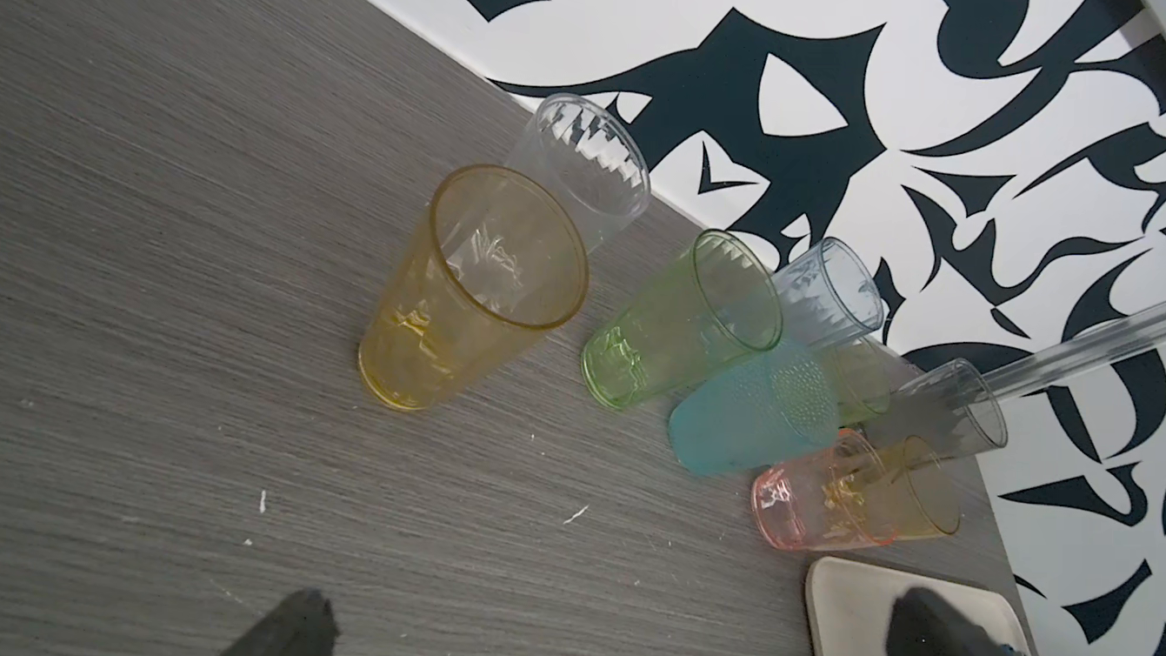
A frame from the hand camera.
length the tall green tumbler at (703, 317) please
[millimetres]
149
Compared to 110mm, is the tall green tumbler at (703, 317) wider? (yes/no)
No
which one closer to camera, the tall amber tumbler at (455, 320) or the tall green tumbler at (703, 317)?
tall amber tumbler
